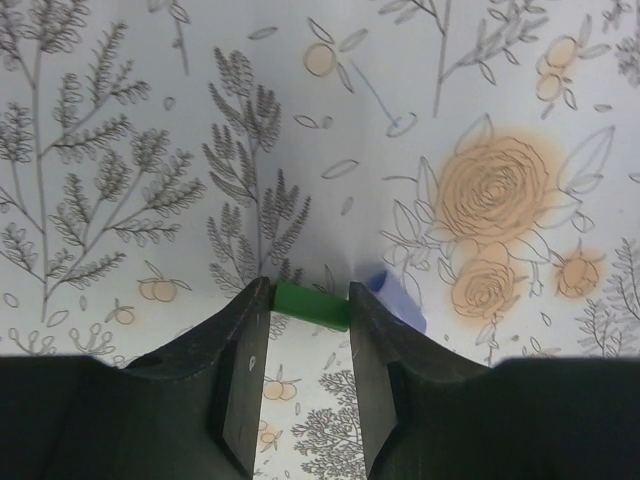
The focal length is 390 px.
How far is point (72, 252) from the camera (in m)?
0.140
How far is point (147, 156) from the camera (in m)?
0.128
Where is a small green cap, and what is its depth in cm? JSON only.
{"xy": [316, 307], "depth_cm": 14.7}
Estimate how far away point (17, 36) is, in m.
0.112
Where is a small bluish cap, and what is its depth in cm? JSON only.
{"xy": [383, 284], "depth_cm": 15.1}
